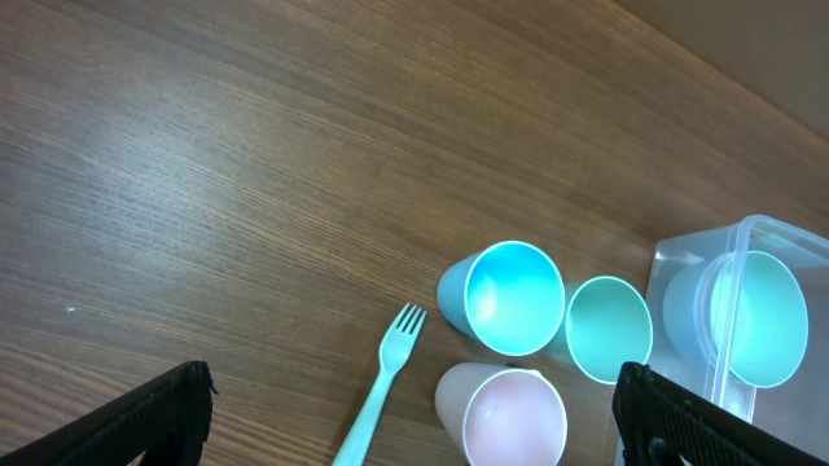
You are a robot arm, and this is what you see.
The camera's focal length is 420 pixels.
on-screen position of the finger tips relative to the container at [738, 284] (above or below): below
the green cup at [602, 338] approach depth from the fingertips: 19.3 cm
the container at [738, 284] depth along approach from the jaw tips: 20.2 cm
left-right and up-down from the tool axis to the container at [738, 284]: 25.1 cm right; 10.5 cm down
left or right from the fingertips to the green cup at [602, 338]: right
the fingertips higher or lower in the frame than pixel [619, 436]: higher
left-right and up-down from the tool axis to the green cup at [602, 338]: 15.0 cm right; 15.0 cm down
